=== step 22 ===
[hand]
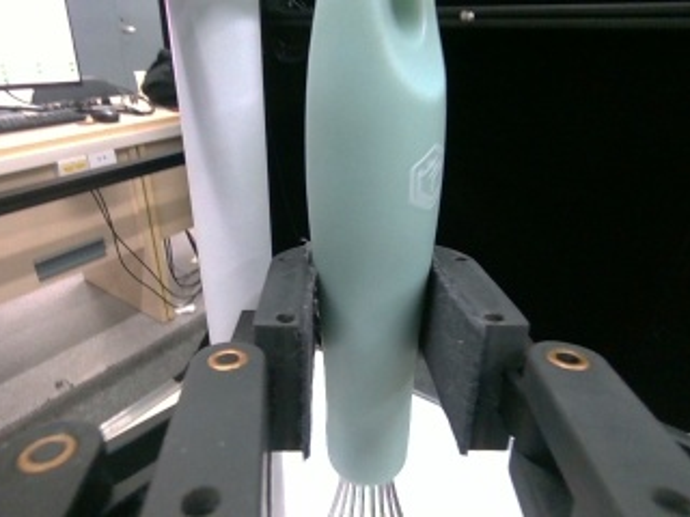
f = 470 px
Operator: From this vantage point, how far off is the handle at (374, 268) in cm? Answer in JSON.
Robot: {"estimate_cm": 9.0}
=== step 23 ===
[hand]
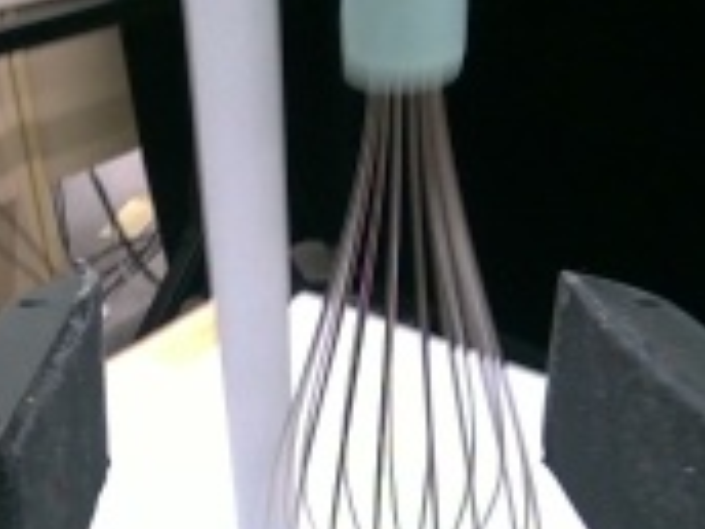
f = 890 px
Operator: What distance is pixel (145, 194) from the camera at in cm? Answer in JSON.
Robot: {"estimate_cm": 217.8}
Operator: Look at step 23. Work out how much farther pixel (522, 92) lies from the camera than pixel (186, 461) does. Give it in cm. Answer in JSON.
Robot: {"estimate_cm": 67.4}
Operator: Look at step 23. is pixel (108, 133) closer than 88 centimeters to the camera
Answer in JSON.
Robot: {"estimate": false}
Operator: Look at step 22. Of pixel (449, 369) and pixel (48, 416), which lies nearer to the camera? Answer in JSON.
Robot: {"estimate": "pixel (449, 369)"}
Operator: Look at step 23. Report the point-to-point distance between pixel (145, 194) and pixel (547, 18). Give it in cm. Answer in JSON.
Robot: {"estimate_cm": 129.4}
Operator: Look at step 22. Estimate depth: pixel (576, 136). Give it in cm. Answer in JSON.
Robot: {"estimate_cm": 103.8}
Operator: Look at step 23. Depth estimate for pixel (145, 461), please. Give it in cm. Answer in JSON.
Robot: {"estimate_cm": 50.5}
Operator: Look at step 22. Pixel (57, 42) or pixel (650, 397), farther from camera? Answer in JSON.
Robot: {"estimate": "pixel (57, 42)"}
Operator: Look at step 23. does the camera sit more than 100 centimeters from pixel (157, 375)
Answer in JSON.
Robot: {"estimate": false}
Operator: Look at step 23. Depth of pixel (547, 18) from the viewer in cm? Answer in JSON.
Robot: {"estimate_cm": 113.1}
